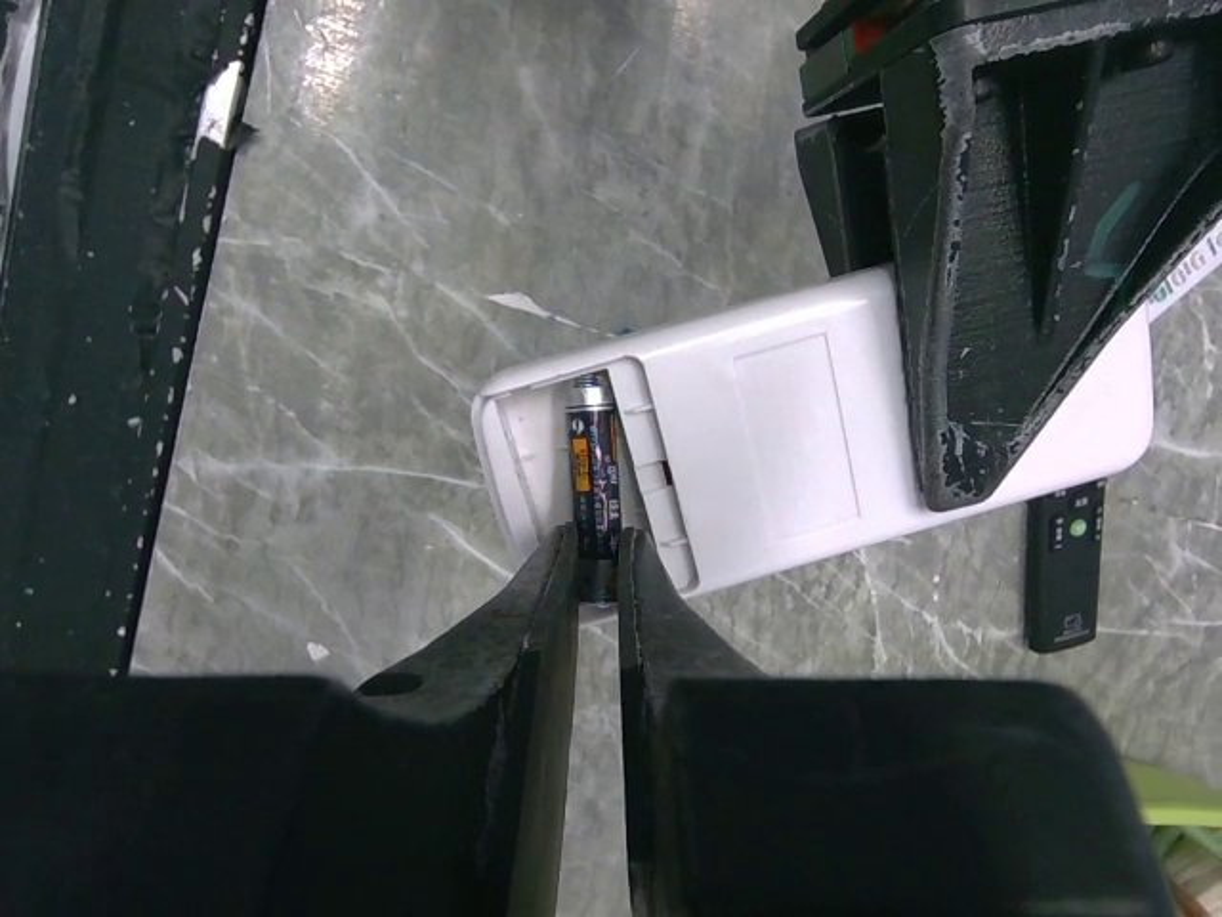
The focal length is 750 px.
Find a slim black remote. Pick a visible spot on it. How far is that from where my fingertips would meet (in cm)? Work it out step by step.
Where the fingertips would meet: pixel (598, 548), depth ≈ 14.9 cm
Slim black remote: pixel (1066, 516), depth ≈ 37.9 cm
Forward = object depth − fingertip depth = 37.9 − 14.9 = 23.0 cm
Right of the fingertips ≈ 22.9 cm
Down from the fingertips ≈ 1.3 cm
Distance = √(forward² + right² + down²) = √(23.0² + 22.9² + 1.3²) = 32.5 cm
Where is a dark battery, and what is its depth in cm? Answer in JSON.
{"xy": [592, 402], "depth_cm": 14.1}
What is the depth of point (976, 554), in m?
0.391
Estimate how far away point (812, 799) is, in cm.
3.0
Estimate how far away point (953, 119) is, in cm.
11.0
